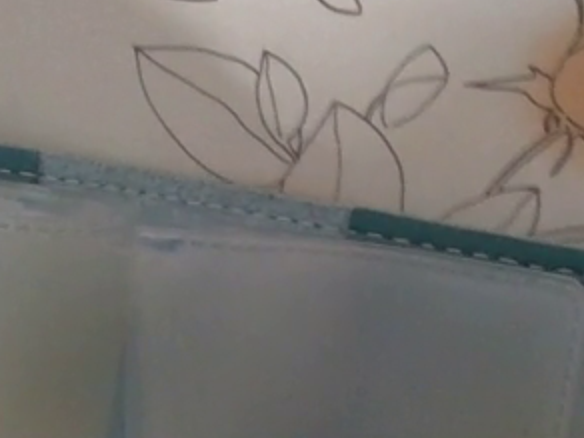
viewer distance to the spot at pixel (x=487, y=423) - 3.4 inches
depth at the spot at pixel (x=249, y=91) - 3.9 inches
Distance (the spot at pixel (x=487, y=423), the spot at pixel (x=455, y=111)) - 1.4 inches
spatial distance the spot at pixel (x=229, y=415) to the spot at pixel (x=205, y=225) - 0.9 inches
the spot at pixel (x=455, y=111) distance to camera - 3.6 inches
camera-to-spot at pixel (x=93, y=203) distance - 3.9 inches
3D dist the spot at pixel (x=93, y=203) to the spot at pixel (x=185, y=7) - 1.1 inches
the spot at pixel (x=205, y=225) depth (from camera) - 3.8 inches
